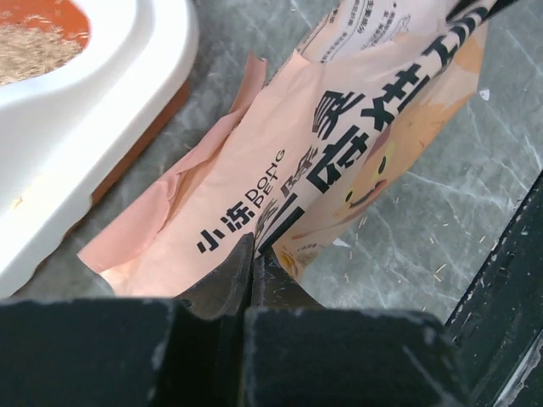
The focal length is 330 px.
Estimate the camera's range to pixel (30, 50). (in mm)
Answer: Around 300 mm.
is pixel (347, 257) further away than 700 mm from cam
Return a boolean.
Answer: False
distance from camera to pixel (140, 118) (mm)?
Answer: Around 192 mm.
How far is pixel (78, 272) from where the picture was taken (mm)?
Answer: Around 305 mm.
Can you tell if pixel (39, 207) is closer to the camera than pixel (499, 194)? Return a boolean.
Answer: True
Pixel (185, 21): less than 80 mm from camera? Return a boolean.
Answer: False
